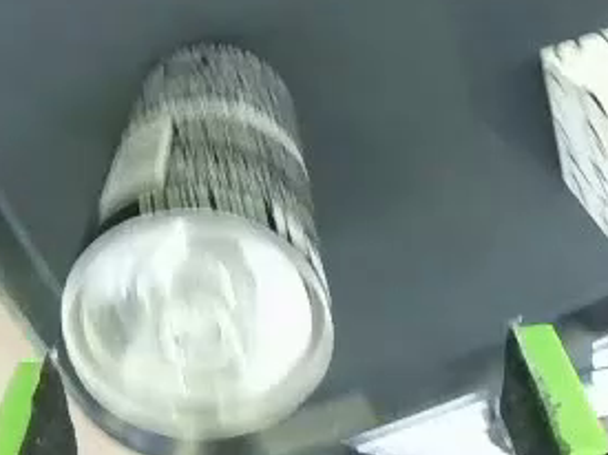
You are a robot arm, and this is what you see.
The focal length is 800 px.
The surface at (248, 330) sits 16 cm from the camera.
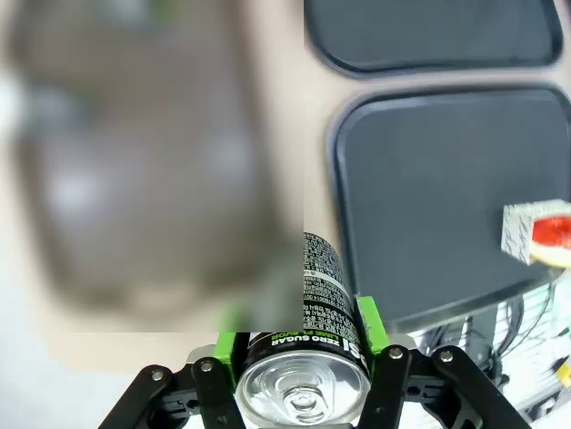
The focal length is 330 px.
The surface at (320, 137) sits 30 cm from the camera.
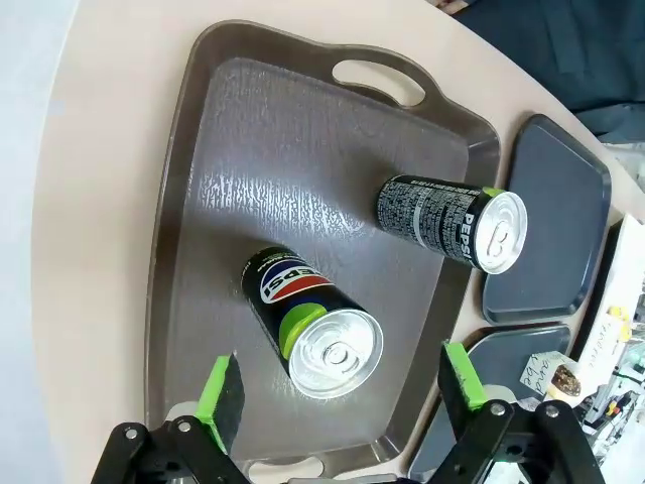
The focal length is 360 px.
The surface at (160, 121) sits 21 cm from the camera.
